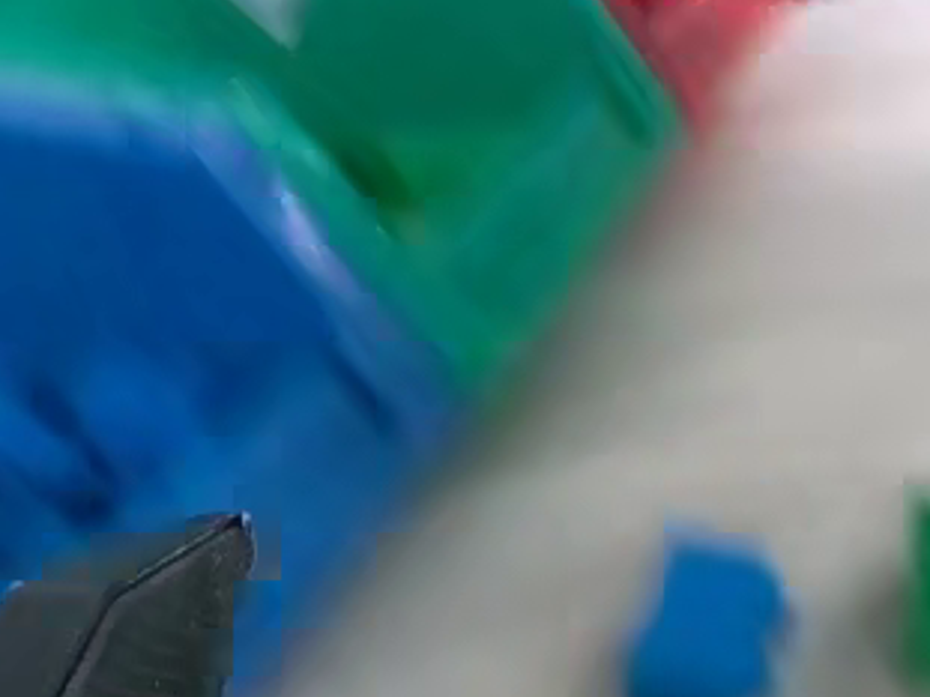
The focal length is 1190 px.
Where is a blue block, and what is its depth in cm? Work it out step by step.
Pixel: (710, 635)
Edges: (644, 625), (775, 653)
Apparent span = sqrt((775 - 644)^2 + (653 - 625)^2) = 134 px
Real span ≈ 2.3 cm
Distance = focal length * real span / apparent span = 1190 * 2.3 / 134 = 20.4 cm
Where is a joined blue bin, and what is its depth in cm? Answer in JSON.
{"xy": [7, 396], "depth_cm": 24.5}
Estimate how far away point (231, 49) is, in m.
0.335
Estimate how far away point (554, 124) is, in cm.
26.9
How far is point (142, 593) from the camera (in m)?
0.078
